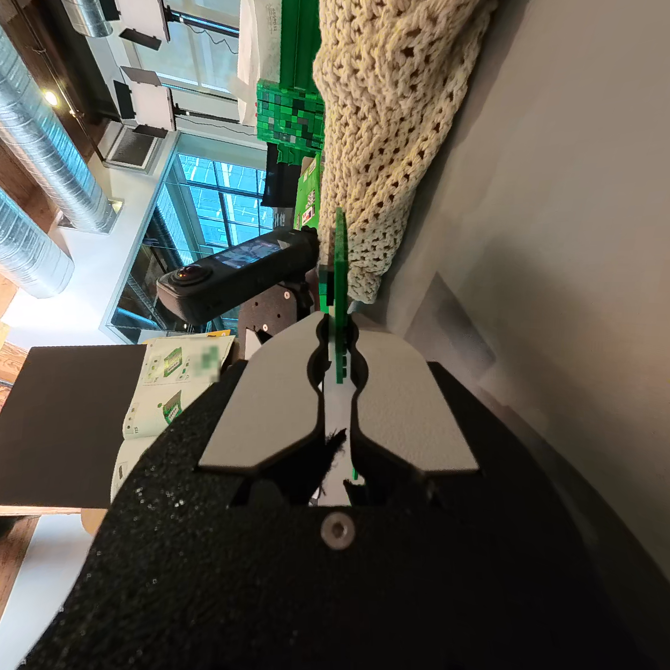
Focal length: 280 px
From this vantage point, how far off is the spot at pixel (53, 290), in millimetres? ~2524 mm
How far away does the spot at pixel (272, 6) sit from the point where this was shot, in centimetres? ~43.2 cm
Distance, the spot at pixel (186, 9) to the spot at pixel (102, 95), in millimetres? ~1378 mm
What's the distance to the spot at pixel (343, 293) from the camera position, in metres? ~0.108 m
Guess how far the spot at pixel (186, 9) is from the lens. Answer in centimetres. ~308.3 cm
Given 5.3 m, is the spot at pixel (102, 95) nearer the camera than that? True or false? True
